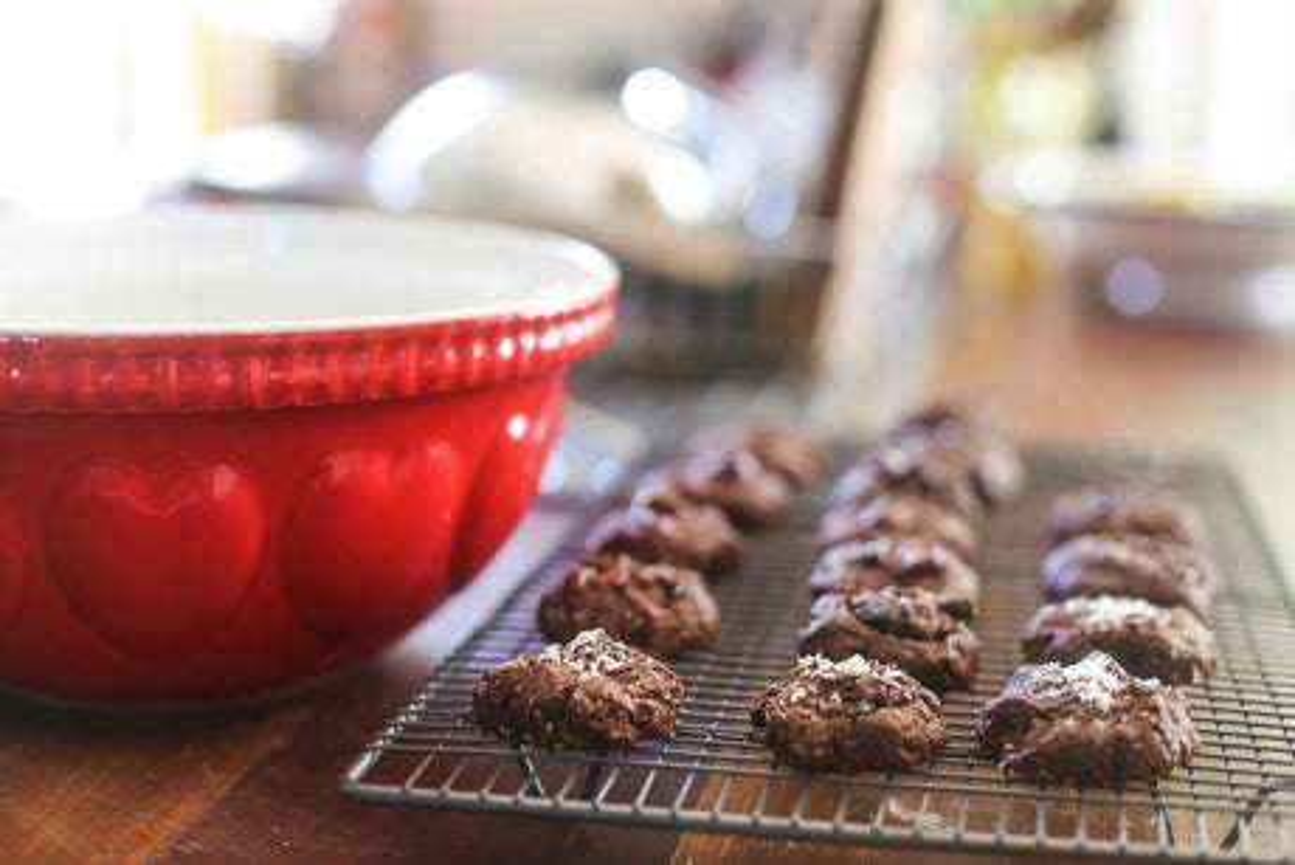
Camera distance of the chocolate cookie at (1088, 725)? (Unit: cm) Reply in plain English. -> About 63 cm from the camera.
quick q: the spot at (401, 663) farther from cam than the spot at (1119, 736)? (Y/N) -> Y
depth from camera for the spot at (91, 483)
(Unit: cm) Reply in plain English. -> It's 65 cm away.
